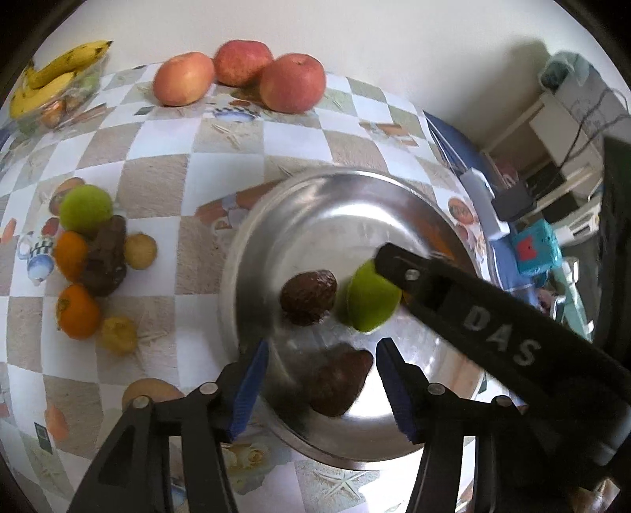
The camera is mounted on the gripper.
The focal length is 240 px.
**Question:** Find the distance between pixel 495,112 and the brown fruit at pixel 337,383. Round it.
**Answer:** 63 cm.

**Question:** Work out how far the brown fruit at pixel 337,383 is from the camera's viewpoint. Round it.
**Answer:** 13 cm.

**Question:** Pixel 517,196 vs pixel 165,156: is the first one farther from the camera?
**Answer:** Yes.

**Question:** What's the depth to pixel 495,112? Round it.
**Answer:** 35 cm.

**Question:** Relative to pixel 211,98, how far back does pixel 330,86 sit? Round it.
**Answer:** 7 cm.

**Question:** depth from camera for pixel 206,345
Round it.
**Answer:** 14 cm.

